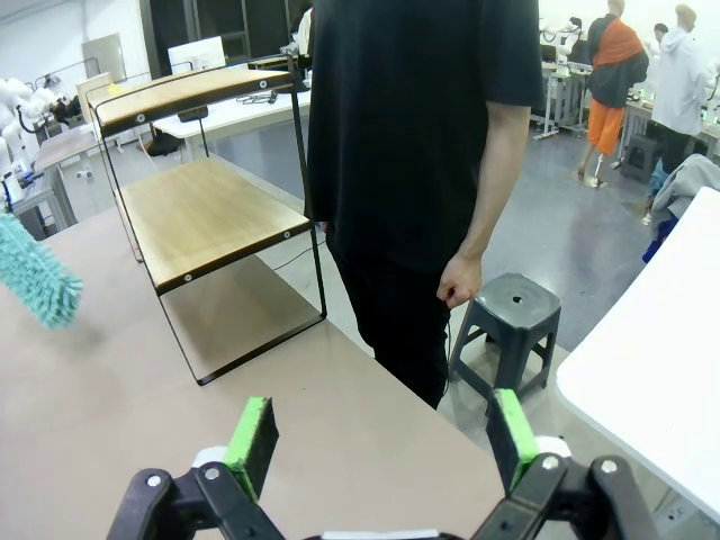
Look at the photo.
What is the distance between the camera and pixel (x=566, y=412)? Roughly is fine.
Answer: About 128cm.
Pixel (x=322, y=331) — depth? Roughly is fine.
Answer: About 57cm.
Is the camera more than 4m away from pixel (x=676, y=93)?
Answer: No.
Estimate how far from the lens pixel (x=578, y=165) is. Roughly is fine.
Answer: About 325cm.
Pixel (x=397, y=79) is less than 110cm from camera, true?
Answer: Yes.
